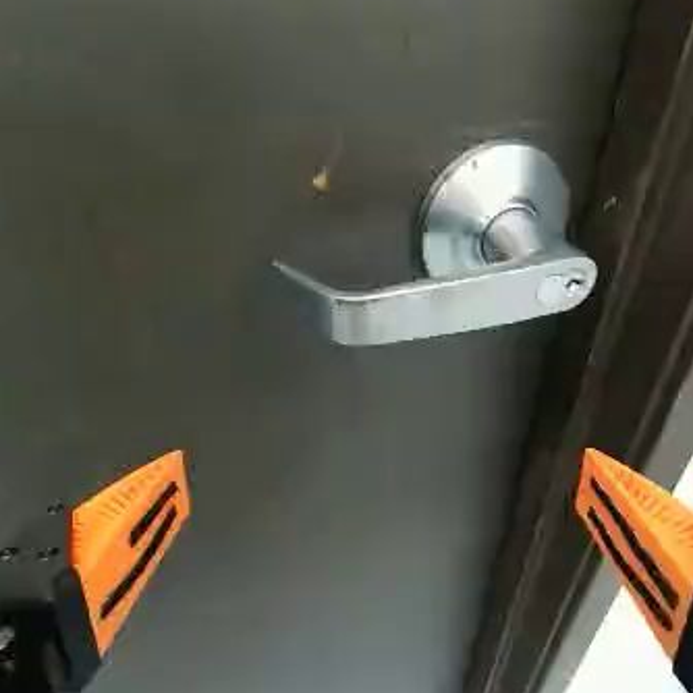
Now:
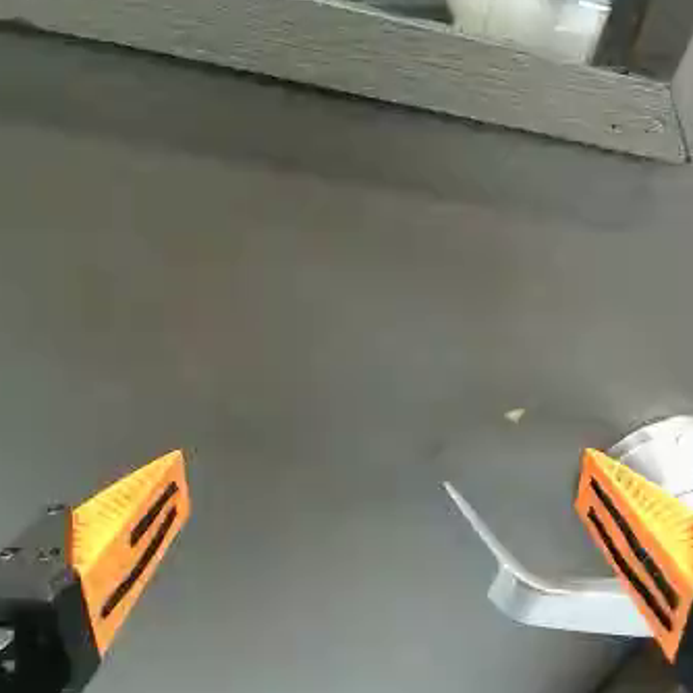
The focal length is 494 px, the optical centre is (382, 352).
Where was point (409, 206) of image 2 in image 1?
out of view
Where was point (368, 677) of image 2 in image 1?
[306, 513]
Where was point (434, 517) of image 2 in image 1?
[293, 320]
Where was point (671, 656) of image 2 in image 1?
on the gripper
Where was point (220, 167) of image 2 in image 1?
out of view
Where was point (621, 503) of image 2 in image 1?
on the gripper
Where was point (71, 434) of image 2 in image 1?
out of view
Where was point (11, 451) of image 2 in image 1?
out of view
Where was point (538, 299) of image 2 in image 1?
[288, 41]
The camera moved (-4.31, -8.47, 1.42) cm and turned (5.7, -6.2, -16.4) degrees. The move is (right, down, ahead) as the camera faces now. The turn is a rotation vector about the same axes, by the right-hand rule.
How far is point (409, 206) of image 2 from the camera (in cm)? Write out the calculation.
Same point in image 1: out of view, so can't triangulate
Depth ≈ 17.1 cm
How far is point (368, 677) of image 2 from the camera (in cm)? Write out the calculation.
Same point in image 1: (306, 513)
Lens distortion: small
Corrected for the turn = (306, 513) rotated by (-5.7, 6.2, 16.4) degrees = (308, 544)
Disparity in y = 544 − 677 = -133 px
Pixels from centre = 544 − 352 = 192 px
Depth = (focal length × move down − pixels from centre × move ahead) ÷ disparity = (494 × (-8.47) − 192 × 1.42) ÷ (-133) = (-4184.18 − 272.64) ÷ (-133) = -4456.82 ÷ (-133) = 33.5 cm
